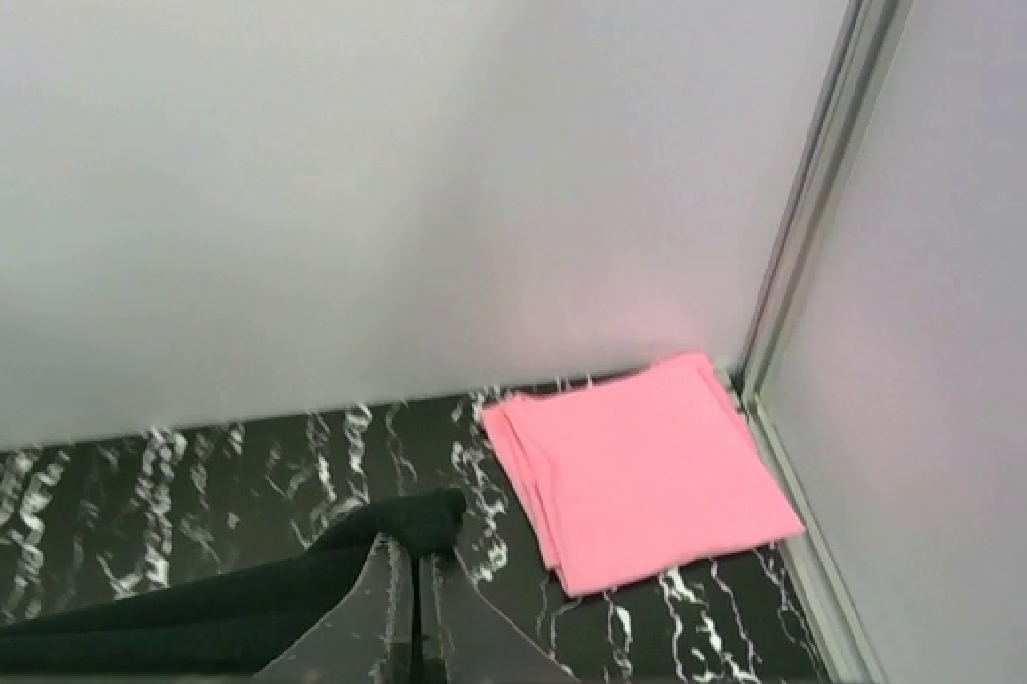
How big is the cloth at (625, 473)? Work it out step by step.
True size ~ 22.5 cm
Edges: (523, 503), (749, 438)
Size in the image = sqrt((749 - 523)**2 + (503 - 438)**2) = 235 px
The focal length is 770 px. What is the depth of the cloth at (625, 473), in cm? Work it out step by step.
Depth = focal length * true size / size in the image = 770 * 22.5 / 235 = 73.7 cm
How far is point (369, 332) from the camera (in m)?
0.756
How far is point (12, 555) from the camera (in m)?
0.770
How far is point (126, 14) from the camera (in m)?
0.511
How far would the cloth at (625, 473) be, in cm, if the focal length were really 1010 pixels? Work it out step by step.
Depth = focal length * true size / size in the image = 1010 * 22.5 / 235 = 96.7 cm
